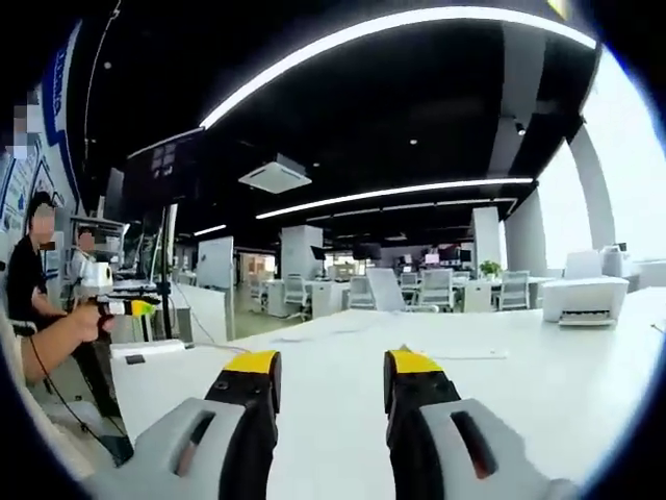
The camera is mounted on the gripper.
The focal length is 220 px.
Comparing the spot at pixel (322,264) with the spot at pixel (293,104), the object at greater depth is the spot at pixel (322,264).
Seen from the camera, the spot at pixel (494,292) lies at a depth of 9 feet.
Depth comparison of the spot at pixel (355,356) and the spot at pixel (295,214): the farther is the spot at pixel (295,214).
The photo places the spot at pixel (226,280) at a depth of 7 feet.
In this image, the depth of the spot at pixel (355,239) is roughly 17 feet.
The spot at pixel (494,292) and the spot at pixel (295,214) sit about 14 feet from each other.
